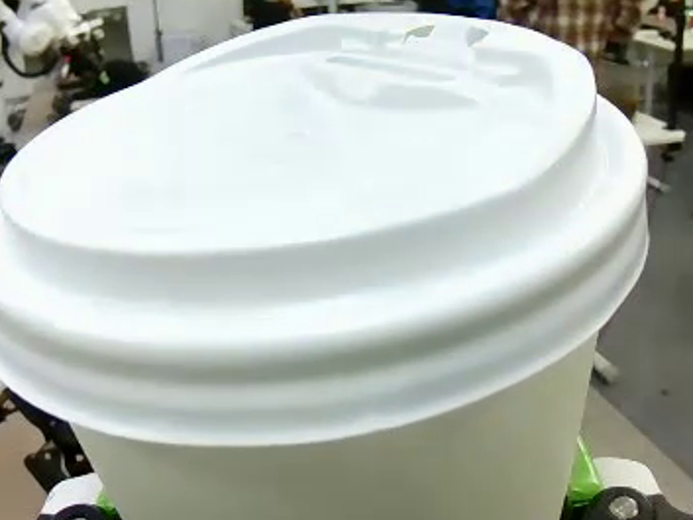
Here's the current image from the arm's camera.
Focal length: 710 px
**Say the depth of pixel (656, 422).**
86.0 in.

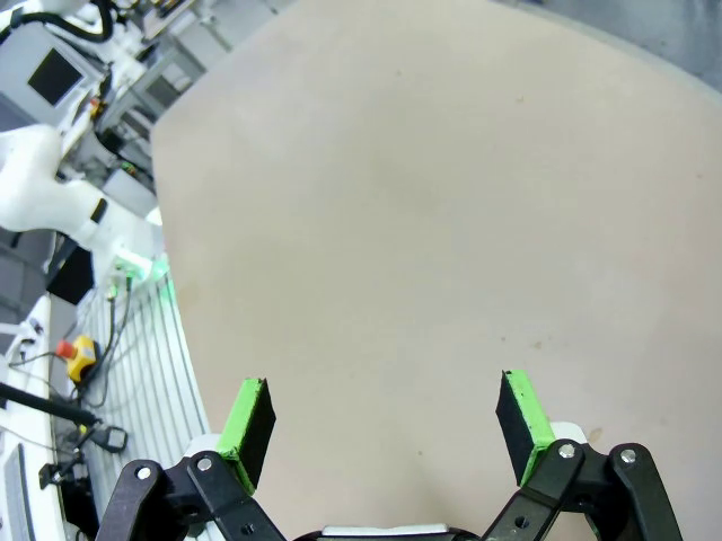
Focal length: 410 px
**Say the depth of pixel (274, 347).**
15.3 in.

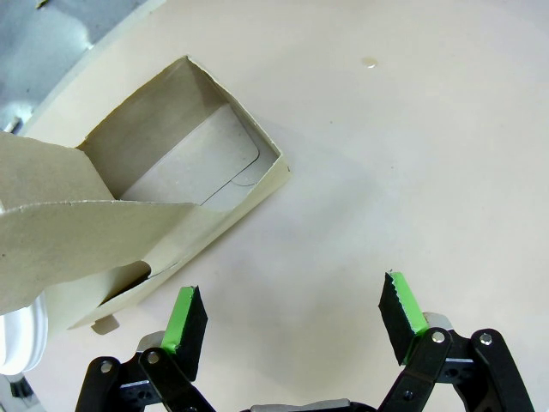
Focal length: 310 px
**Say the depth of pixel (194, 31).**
10.5 in.

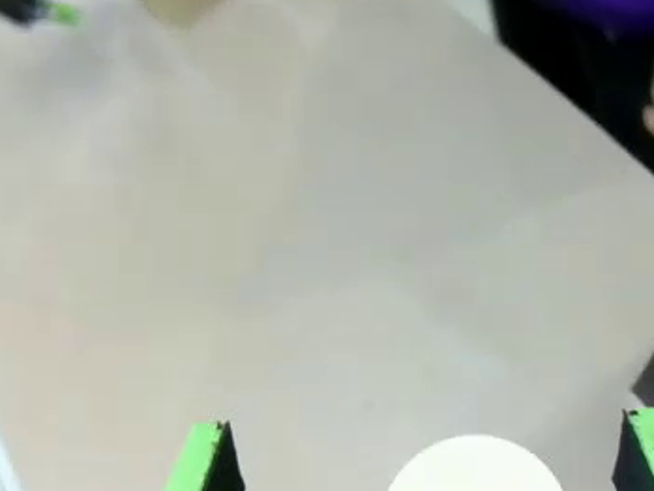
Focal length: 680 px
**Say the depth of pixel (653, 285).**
19.4 in.

